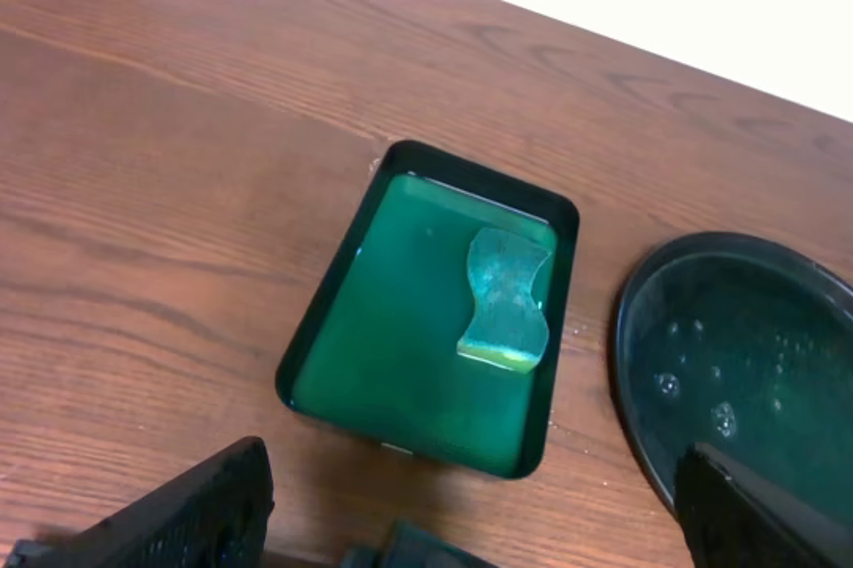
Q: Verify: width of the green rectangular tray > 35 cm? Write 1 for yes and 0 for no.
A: 0
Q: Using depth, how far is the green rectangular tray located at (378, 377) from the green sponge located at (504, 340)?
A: 10.0 cm
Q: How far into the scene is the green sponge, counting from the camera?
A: 39.7 cm
